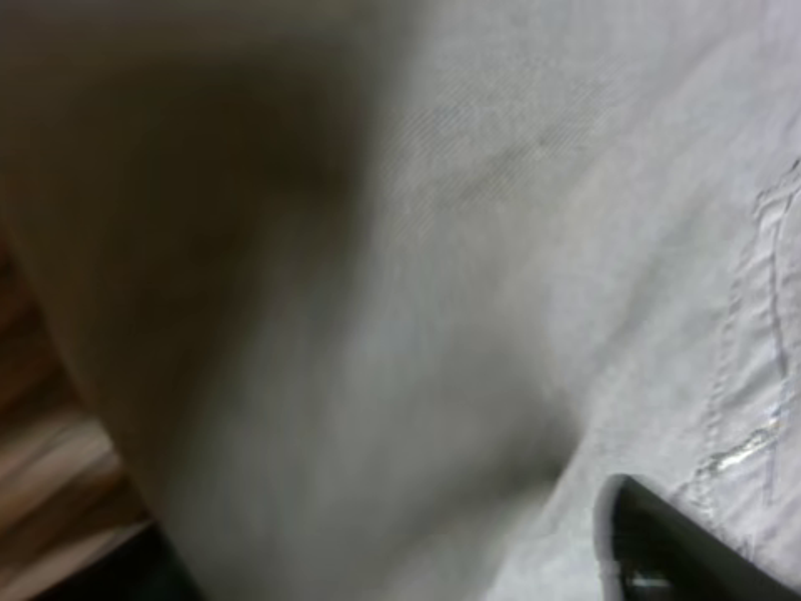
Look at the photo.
Along the gripper's forward direction, how far do the fingertips have left to the grey cloth at (469, 256)? about 33 mm
Tell me the sideways offset of the grey cloth at (469, 256) relative to the end effector. 8 mm to the right
Robot, how far up or down in your own frame do you need to shift to line up with the grey cloth at (469, 256)? 32 mm up
